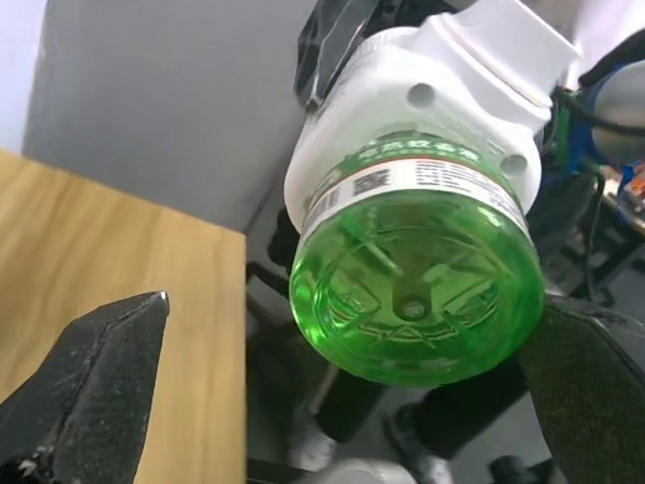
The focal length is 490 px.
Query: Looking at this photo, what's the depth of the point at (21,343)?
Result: 34.9 cm from the camera.
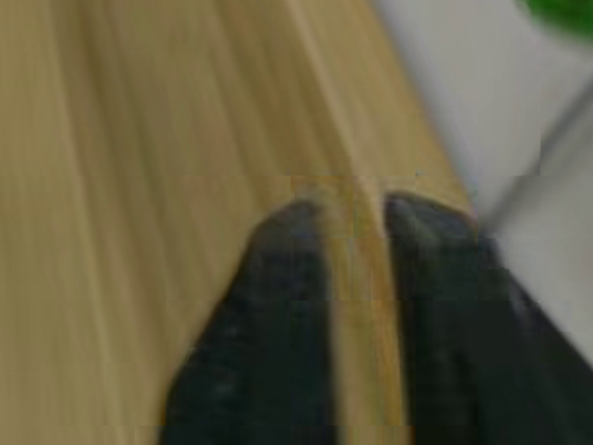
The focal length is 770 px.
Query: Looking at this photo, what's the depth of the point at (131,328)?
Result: 32.6 cm from the camera.
